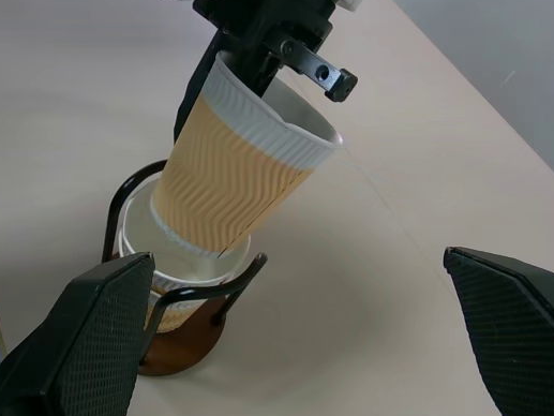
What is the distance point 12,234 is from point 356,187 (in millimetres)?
351

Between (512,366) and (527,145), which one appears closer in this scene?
(512,366)

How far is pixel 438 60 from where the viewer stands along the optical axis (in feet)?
2.637

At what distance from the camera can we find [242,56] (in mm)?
198

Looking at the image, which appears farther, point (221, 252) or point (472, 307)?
point (221, 252)

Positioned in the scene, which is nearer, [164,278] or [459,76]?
[164,278]

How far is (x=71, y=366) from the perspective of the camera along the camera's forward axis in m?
0.060

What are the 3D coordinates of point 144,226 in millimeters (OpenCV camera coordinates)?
(-80, 12, 254)

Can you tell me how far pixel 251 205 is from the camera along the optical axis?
0.705 ft

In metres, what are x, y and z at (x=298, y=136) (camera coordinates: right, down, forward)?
(0.009, -0.031, 0.185)

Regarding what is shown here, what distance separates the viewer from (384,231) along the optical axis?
47.6 centimetres

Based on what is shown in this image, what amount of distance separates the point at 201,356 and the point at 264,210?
149 mm

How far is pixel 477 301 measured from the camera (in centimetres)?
9.2

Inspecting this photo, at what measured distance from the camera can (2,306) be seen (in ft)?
0.917

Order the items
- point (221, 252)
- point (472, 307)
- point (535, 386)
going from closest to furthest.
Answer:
point (535, 386), point (472, 307), point (221, 252)

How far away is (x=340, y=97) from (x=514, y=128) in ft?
2.270

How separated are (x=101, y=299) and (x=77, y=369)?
0.013 meters

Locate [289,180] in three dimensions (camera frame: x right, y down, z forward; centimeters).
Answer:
(0.6, -1.3, 20.6)

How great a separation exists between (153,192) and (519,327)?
0.207 meters

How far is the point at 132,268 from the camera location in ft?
0.291

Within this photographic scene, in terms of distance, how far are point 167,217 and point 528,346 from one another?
0.618 feet

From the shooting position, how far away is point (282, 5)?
0.547ft

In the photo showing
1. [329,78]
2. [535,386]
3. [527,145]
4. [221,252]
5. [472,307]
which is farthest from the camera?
[527,145]
